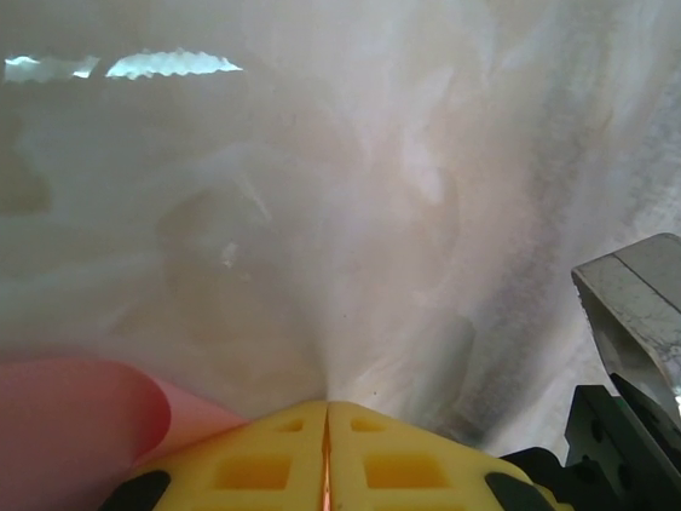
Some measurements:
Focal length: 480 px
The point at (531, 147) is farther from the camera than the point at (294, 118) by 53 millimeters.
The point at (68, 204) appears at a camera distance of 47 millimeters.
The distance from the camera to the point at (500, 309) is 140 millimeters.
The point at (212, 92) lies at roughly 53 millimeters from the camera.
